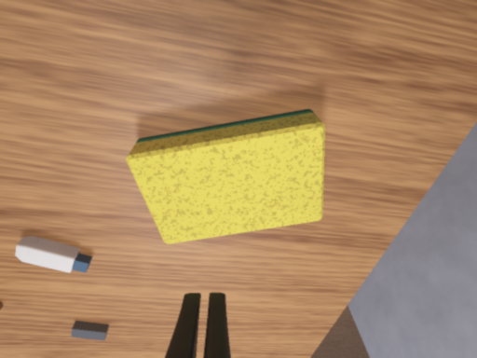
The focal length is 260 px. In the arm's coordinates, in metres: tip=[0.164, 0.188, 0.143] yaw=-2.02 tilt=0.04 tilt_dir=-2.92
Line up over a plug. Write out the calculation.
Plug: at (52, 254)
Going straight down, the gripper lands at: (210, 195)
Error right in the picture ≈ -0.127 m
Error up in the picture ≈ -0.066 m
Picture right, in the arm's axes = (cos(yaw), sin(yaw)) = (cos(-2.02), sin(-2.02)) = (-0.434, -0.901)
Picture up, in the arm's axes = (-sin(yaw), cos(yaw)) = (0.901, -0.434)
Move = error right × picture right + error up × picture up = -0.127 × (-0.434, -0.901) + (-0.066) × (0.901, -0.434) = (-0.004, 0.143) m
Goal = tip + move = (0.164, 0.188) + (-0.004, 0.143) = (0.160, 0.331) m
Length of the move = √((-0.004)² + 0.143²) = 0.143 m
Lined up to begin with (within 0.02 m)? 0.143 ≥ 0.02, so no
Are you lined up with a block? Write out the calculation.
Block: at (89, 330)
Going straight down, the gripper lands at: (210, 195)
Error right in the picture ≈ -0.136 m
Error up in the picture ≈ -0.189 m
Picture right, in the arm's axes = (cos(yaw), sin(yaw)) = (cos(-2.02), sin(-2.02)) = (-0.434, -0.901)
Picture up, in the arm's axes = (-sin(yaw), cos(yaw)) = (0.901, -0.434)
Move = error right × picture right + error up × picture up = -0.136 × (-0.434, -0.901) + (-0.189) × (0.901, -0.434) = (-0.111, 0.205) m
Goal = tip + move = (0.164, 0.188) + (-0.111, 0.205) = (0.053, 0.393) m
Length of the move = √((-0.111)² + 0.205²) = 0.233 m
Lined up (within 0.02 m)? 0.233 ≥ 0.02, so no
